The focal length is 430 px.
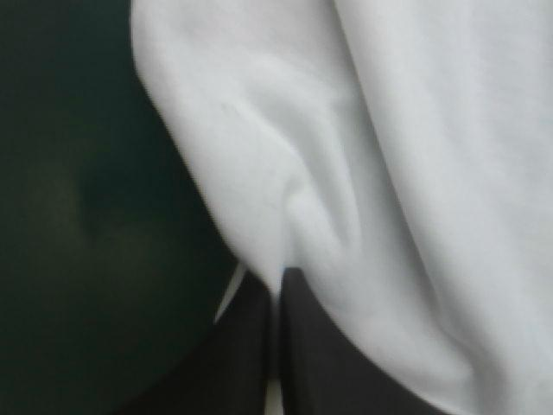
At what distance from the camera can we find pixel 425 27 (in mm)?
110

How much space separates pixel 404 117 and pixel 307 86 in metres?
0.03

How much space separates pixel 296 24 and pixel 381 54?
0.074 feet

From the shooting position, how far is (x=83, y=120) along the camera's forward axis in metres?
0.11

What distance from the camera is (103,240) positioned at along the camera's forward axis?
4.74 inches

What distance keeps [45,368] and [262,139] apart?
3.83 inches

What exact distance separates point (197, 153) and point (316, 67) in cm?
3.8

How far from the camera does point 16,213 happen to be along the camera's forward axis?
0.383ft

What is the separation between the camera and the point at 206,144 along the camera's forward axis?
0.11 m

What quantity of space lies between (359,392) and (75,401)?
0.365 feet

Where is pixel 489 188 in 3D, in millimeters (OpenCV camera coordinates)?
(62, 1, 123)

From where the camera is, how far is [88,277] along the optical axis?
12.3cm

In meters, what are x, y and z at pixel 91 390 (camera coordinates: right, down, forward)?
(-0.057, 0.064, 0.135)

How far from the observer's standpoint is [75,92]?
108 mm

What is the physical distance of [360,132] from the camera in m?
0.12

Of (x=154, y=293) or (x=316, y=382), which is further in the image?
(x=154, y=293)

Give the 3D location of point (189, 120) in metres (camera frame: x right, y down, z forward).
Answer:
(-0.021, -0.017, 0.108)

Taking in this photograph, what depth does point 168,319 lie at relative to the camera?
0.13 m

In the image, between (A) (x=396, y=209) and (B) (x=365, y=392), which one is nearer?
(B) (x=365, y=392)
